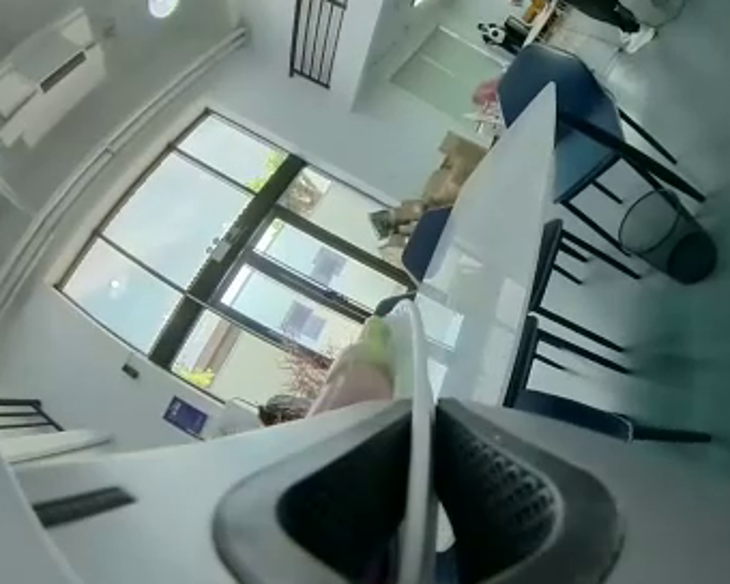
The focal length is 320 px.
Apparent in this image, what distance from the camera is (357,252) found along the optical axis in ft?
15.502

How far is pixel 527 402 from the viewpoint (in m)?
0.775

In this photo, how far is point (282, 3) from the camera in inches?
152.31

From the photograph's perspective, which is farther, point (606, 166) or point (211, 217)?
point (211, 217)

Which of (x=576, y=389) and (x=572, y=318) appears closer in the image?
(x=576, y=389)

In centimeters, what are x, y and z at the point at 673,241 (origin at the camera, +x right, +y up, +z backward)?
(88.8, 12.4, -67.1)

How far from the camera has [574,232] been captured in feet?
5.027

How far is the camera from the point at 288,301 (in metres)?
4.443

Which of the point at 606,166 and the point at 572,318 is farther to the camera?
the point at 572,318

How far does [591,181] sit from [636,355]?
0.643m

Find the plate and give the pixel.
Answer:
[417,439]

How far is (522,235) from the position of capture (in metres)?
0.537

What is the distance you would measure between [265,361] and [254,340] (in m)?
0.310

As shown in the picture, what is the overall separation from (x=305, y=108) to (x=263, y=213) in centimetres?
198.5

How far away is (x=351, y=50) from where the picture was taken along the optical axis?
403.5 cm

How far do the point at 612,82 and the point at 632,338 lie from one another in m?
2.001

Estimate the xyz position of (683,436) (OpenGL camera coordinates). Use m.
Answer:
(0.714, -0.375, -0.510)

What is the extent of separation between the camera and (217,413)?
3.646 metres
